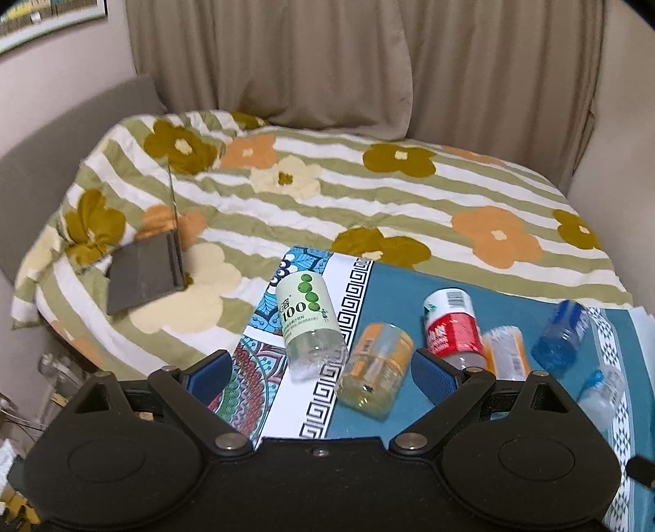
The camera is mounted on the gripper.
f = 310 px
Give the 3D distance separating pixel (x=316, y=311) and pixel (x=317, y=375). 0.075 m
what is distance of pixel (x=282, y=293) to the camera 0.340 m
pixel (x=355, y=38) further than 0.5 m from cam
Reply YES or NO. YES
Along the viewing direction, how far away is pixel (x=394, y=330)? 0.297 m
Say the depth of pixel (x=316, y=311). 0.312 m
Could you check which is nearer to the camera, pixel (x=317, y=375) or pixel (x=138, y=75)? pixel (x=317, y=375)
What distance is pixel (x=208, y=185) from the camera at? 0.939 m
